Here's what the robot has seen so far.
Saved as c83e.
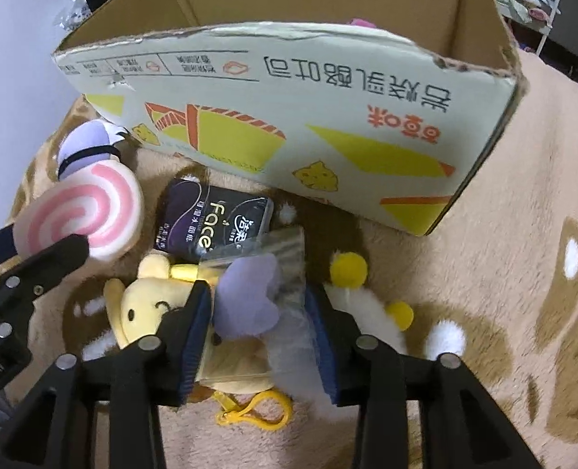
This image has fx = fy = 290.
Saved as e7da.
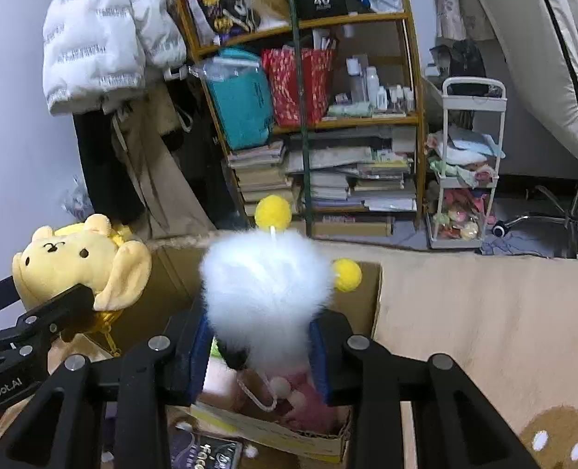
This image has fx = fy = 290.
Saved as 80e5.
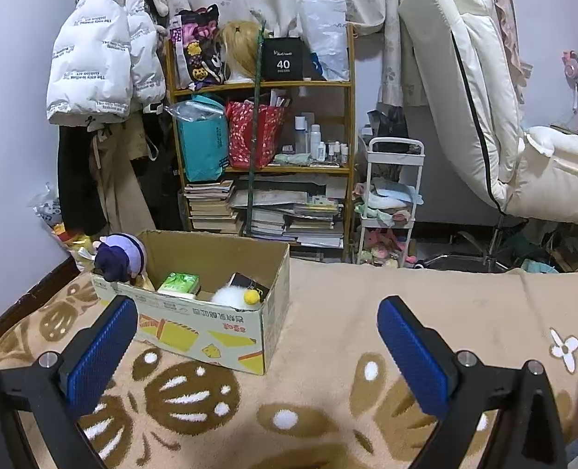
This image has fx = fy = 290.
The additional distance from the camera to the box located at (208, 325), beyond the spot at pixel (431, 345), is 21 centimeters.
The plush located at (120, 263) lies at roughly 30 centimeters from the camera.
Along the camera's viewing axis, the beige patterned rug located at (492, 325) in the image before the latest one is 26 centimeters out.
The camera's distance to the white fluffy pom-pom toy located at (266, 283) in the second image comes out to 10 centimeters.
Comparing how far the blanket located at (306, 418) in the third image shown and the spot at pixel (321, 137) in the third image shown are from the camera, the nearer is the blanket located at (306, 418) in the third image shown.
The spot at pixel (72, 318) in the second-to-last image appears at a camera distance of 12 centimeters.
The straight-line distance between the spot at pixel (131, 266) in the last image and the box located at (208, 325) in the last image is 13 centimeters.
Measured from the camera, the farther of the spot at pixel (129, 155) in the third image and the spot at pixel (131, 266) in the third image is the spot at pixel (129, 155) in the third image.
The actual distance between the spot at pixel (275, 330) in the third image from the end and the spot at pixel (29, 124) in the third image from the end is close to 114 centimeters.
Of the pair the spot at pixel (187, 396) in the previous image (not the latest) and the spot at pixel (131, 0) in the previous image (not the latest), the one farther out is the spot at pixel (131, 0) in the previous image (not the latest).
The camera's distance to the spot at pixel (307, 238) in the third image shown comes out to 119 centimeters.
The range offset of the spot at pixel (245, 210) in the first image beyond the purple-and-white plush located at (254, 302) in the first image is 5 centimeters.
